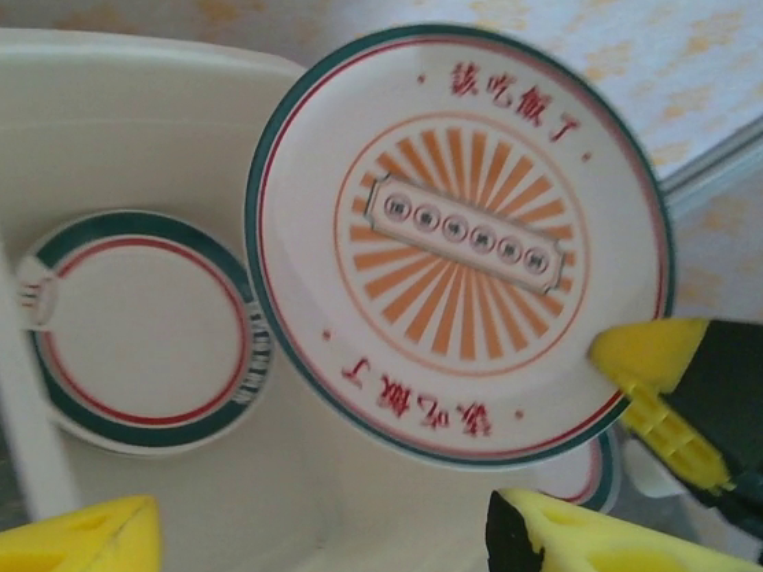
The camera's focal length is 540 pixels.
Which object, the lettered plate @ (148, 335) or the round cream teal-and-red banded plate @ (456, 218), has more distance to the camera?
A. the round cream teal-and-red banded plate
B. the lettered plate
B
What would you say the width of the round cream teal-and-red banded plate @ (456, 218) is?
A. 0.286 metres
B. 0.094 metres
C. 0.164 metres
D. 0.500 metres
C
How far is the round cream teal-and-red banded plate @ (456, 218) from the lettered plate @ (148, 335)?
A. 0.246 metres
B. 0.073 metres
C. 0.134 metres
A
